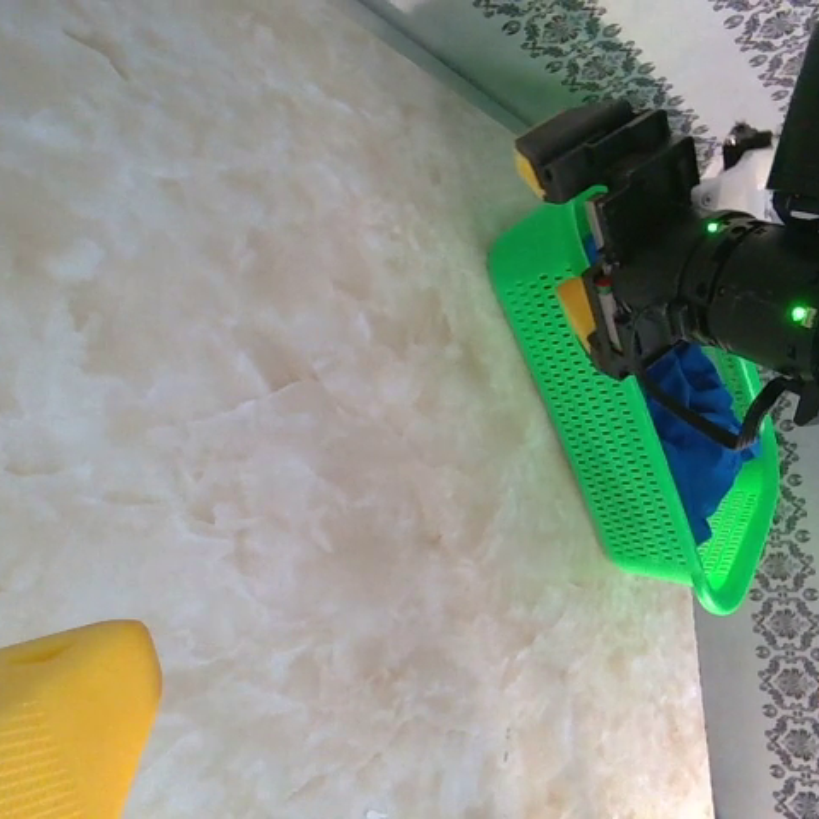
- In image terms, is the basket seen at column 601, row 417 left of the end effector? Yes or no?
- no
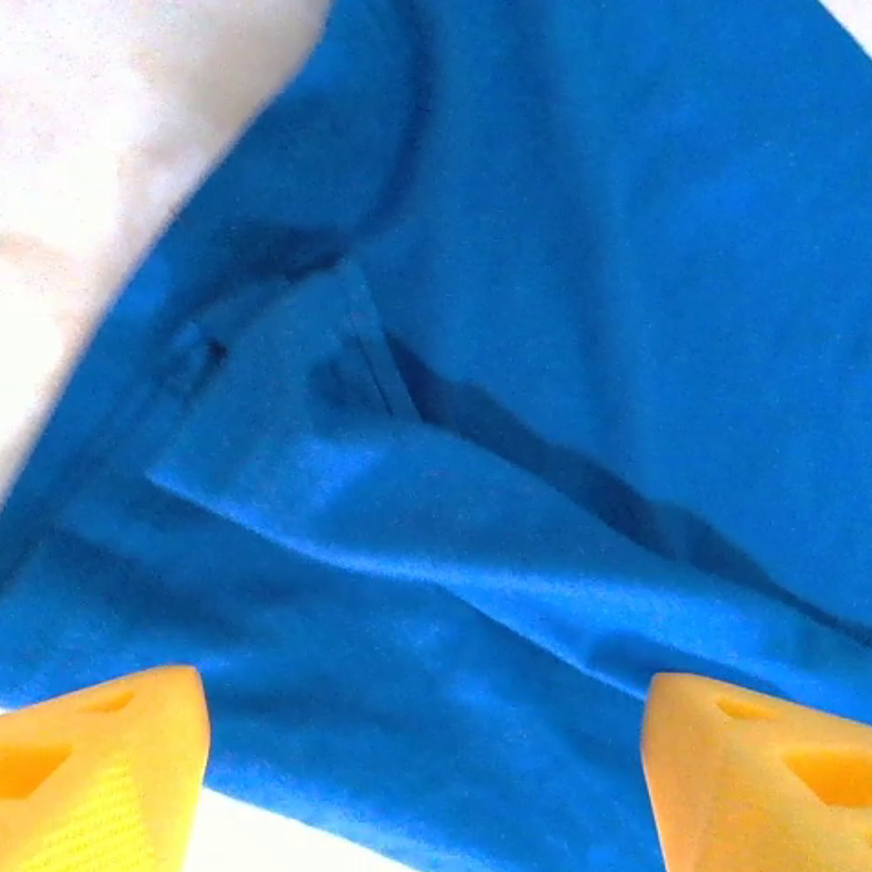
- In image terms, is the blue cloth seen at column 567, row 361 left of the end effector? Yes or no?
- no
